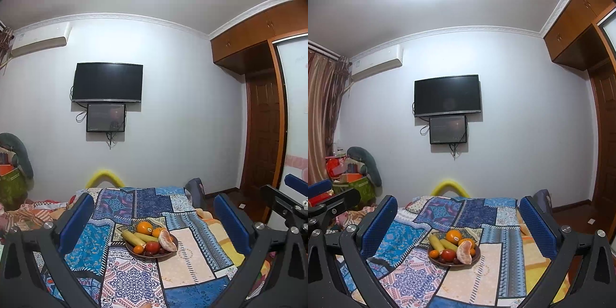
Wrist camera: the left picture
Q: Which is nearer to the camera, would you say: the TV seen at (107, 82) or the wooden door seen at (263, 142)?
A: The TV.
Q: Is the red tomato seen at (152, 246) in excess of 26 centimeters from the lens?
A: Yes.
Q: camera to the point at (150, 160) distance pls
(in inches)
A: 65.0 inches.
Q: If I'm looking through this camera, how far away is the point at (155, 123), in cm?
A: 160.3 centimeters.
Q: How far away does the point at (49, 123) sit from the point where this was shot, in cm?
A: 123.7 centimeters.
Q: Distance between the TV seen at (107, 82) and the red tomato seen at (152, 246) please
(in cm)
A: 143.7 centimeters.
